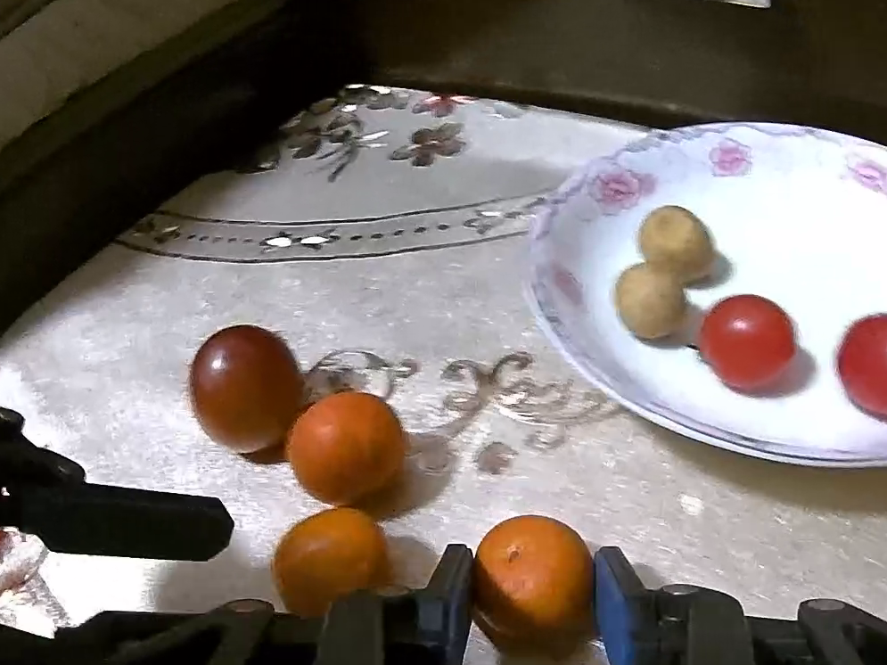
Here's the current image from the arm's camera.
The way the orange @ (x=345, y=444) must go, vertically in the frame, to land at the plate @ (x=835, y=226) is up.
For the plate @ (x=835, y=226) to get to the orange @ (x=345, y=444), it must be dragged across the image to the left.
